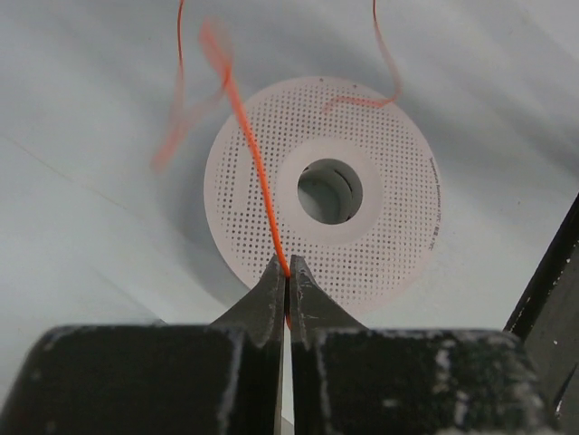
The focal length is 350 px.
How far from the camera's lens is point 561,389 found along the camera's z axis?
0.361m

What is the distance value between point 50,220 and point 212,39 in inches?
9.15

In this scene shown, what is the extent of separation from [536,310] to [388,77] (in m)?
0.298

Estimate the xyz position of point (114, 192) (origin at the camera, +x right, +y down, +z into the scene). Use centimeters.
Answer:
(-16.2, -2.5, 31.9)

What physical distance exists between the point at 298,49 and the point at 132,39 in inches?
6.59

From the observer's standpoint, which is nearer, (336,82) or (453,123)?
(336,82)

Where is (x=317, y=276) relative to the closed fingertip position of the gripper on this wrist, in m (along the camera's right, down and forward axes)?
(0.021, 0.026, 0.123)

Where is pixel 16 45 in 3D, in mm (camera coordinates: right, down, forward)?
(-255, -161, 325)

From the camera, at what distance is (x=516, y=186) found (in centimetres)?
39.7

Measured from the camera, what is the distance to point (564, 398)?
359mm

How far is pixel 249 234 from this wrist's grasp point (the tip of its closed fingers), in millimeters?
124

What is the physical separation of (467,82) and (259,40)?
0.243 m

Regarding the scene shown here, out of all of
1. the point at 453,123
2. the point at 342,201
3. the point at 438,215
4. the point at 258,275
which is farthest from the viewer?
the point at 453,123

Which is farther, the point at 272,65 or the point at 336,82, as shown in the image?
the point at 272,65

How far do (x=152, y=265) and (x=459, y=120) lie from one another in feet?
1.174

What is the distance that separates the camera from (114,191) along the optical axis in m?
0.319

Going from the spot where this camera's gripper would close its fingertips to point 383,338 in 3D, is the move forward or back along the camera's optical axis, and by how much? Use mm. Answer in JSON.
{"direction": "back", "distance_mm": 116}

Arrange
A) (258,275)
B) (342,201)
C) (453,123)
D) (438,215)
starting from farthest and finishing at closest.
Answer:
(453,123) → (342,201) → (438,215) → (258,275)

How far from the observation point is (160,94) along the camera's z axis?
341 mm

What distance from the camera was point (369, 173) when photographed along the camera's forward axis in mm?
295

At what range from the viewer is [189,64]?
351 millimetres

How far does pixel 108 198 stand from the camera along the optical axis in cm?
31.7

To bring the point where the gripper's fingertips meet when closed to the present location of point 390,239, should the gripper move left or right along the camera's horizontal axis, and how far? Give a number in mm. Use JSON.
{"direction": "right", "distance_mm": 81}

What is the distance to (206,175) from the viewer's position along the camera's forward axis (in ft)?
0.886

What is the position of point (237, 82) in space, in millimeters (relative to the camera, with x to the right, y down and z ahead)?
(-56, -139, 357)

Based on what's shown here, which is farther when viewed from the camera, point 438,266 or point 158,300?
point 438,266

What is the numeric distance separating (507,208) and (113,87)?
428 mm
